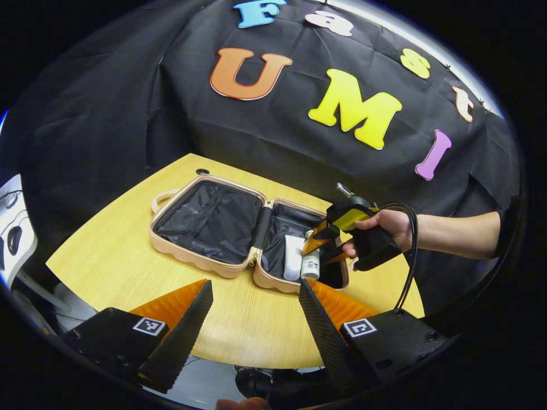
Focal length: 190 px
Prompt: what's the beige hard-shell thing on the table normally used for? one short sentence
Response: It's normally used for carrying clothes and belongings when travelling.

Prompt: what's the gap in depth from the point at (191,240) to the point at (292,152)
Round it. Answer in a sentence.
Response: Subtracting the depth of the point at (191,240) from that of the point at (292,152) gives 0.40 m.

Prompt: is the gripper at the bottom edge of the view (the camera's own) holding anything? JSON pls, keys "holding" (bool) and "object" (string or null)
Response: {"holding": false, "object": null}

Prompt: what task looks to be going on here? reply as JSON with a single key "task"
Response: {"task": "moving items into or out of an open case with a hand-held gripper"}

